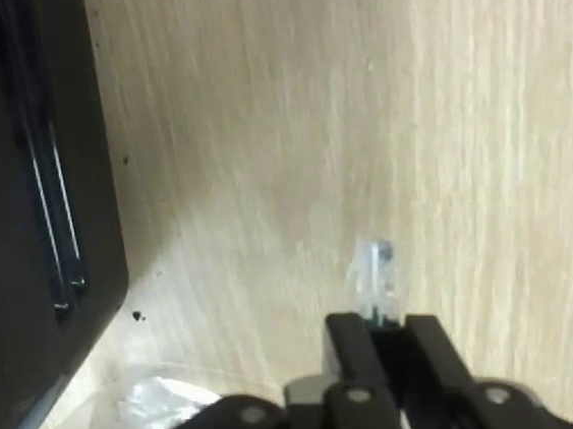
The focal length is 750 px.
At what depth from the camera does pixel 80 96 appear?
0.26 meters

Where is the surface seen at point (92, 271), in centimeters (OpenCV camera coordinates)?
(-7.3, 2.2, 27.6)

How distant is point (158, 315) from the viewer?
319mm

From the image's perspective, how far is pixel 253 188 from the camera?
280mm

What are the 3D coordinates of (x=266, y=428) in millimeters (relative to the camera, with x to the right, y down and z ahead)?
(-3, 33, 114)

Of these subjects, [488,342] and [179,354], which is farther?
[179,354]

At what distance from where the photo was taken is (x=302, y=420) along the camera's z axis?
0.415 feet

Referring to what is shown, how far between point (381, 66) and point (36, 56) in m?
0.11

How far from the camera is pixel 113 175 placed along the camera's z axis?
29.0 cm

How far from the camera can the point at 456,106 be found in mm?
251

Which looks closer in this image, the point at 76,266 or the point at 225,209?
the point at 76,266

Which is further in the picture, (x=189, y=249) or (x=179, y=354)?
(x=179, y=354)

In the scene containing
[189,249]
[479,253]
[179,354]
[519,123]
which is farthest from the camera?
[179,354]

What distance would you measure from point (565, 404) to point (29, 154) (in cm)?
22.1

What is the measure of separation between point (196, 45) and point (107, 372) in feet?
0.54

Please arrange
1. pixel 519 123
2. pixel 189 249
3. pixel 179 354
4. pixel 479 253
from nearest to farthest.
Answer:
1. pixel 519 123
2. pixel 479 253
3. pixel 189 249
4. pixel 179 354

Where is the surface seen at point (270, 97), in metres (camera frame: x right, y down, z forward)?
(-0.006, -0.040, 0.262)

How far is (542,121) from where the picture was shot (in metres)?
0.25

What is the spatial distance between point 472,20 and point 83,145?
0.14 m

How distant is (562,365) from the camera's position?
0.29 metres

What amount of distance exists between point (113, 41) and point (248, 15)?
0.05m

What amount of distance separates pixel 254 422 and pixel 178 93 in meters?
0.17

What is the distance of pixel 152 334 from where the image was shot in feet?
1.06
